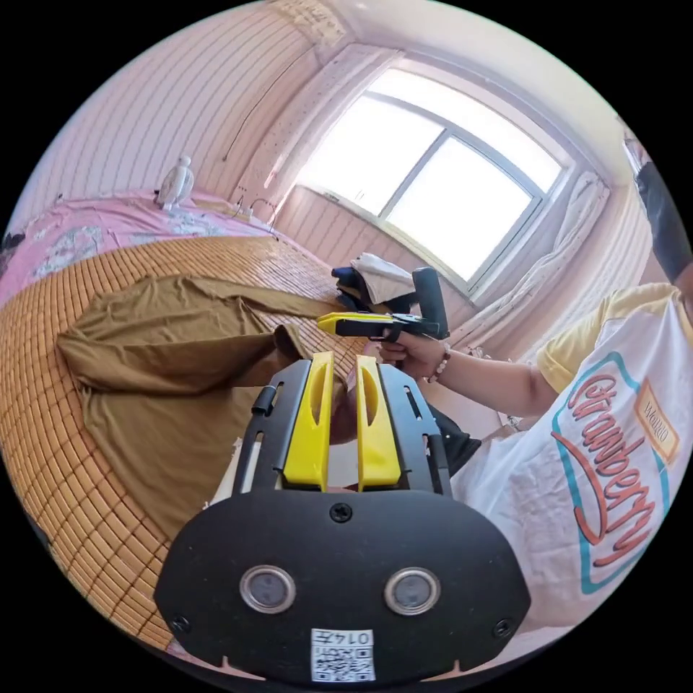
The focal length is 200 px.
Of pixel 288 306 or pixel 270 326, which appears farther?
pixel 288 306

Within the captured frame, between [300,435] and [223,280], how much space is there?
0.649 m

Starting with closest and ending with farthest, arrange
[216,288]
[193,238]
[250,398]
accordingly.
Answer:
[250,398] → [216,288] → [193,238]

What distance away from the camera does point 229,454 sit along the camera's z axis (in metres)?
0.250

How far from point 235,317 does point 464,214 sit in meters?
1.870

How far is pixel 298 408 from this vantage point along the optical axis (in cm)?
8.2

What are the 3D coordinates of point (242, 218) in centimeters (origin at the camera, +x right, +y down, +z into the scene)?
(-68.9, -86.2, 102.2)

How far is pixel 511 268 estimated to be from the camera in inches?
48.69

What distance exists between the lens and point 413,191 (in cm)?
136.2

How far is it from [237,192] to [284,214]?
62.9 cm

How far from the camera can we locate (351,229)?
150.7cm

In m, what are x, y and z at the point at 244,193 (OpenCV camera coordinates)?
(-1.042, -1.578, 1.466)

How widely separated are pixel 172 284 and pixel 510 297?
6.190ft

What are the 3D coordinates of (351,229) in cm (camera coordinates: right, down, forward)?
(0.9, -102.8, 150.5)

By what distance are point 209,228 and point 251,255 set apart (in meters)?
0.320

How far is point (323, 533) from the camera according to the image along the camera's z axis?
0.040 meters

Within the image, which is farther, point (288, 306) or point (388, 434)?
point (288, 306)

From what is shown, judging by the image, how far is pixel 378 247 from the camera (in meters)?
1.505

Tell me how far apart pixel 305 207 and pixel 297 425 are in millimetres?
1990

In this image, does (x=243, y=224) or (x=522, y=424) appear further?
(x=243, y=224)

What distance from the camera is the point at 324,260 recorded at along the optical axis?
1670 mm

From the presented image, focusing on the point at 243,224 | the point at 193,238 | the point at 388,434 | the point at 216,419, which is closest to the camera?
the point at 388,434

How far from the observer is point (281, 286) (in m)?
0.697
